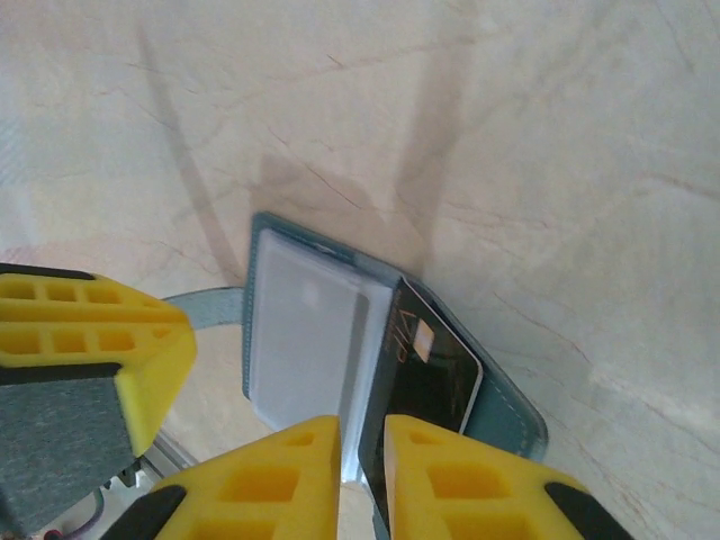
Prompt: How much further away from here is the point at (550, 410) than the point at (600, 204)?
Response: 2.1 centimetres

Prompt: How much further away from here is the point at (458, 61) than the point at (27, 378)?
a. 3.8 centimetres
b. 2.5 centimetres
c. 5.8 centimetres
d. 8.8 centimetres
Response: b. 2.5 centimetres

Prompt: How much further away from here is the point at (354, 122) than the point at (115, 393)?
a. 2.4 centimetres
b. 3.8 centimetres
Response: b. 3.8 centimetres

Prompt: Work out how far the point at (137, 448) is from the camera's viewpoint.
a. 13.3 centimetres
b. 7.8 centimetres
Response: a. 13.3 centimetres

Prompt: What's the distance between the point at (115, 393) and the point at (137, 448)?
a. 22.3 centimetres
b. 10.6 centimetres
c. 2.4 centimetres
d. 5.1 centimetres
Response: c. 2.4 centimetres

